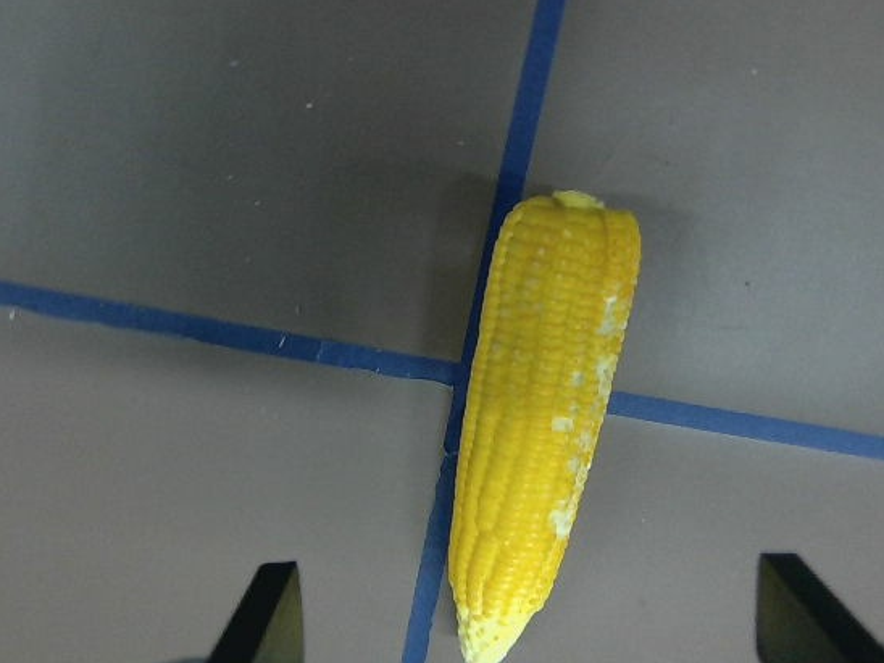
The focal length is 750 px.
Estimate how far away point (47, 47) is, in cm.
26.2
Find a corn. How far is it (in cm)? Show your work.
Pixel: (567, 254)
Endpoints: (463, 420), (594, 446)
Size in the image = sqrt((594 - 463)**2 + (446 - 420)**2) = 134 px
True size ~ 4.6 cm
Depth = focal length * true size / size in the image = 750 * 4.6 / 134 = 25.7 cm
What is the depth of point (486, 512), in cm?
25.6
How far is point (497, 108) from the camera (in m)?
0.272
